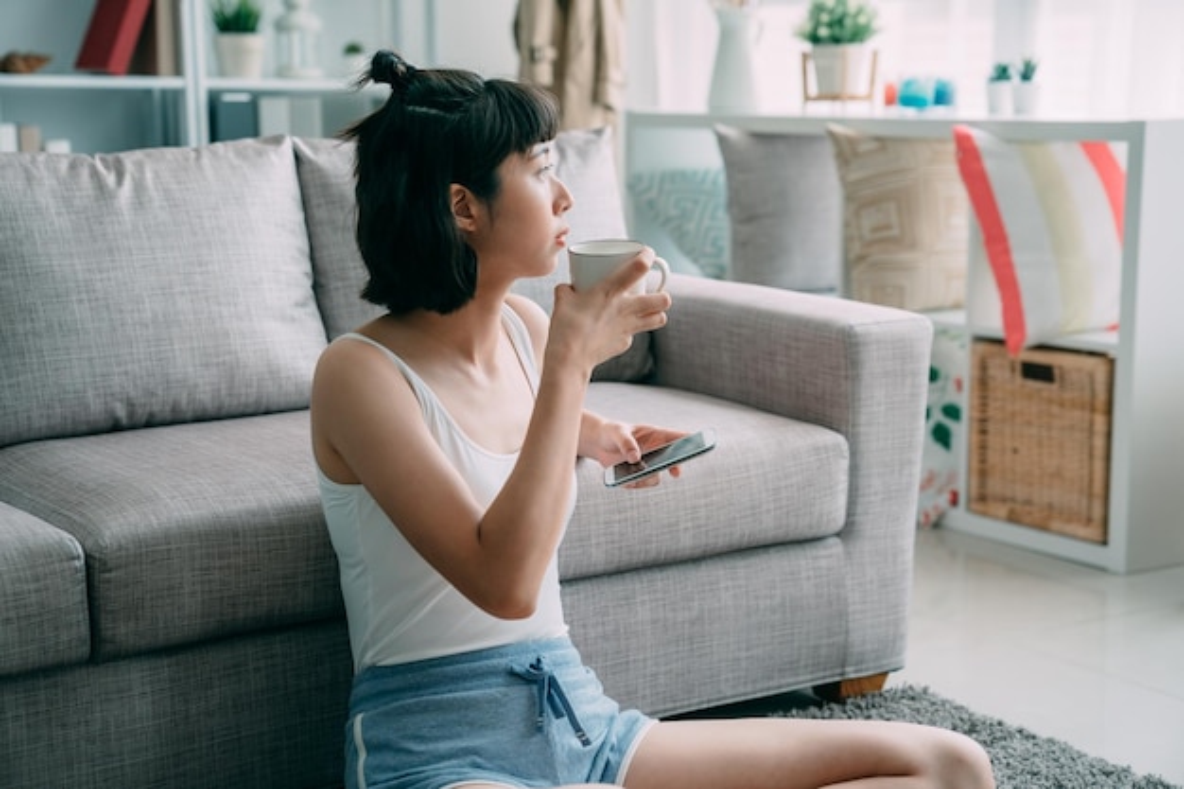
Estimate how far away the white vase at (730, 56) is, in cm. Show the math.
Edges: (729, 0), (729, 113)
True size ≈ 29.6 cm
Size in the image = 113 − 0 = 113 px
Focal length ≈ 1630 px
Depth = focal length × true size / size in the image = 1630 × 29.6 / 113 = 427.0 cm
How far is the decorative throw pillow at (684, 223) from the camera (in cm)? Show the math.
Edges: (682, 168), (682, 273)
True size ≈ 28.0 cm
Size in the image = 273 − 168 = 105 px
Depth = focal length × true size / size in the image = 1630 × 28.0 / 105 = 434.7 cm
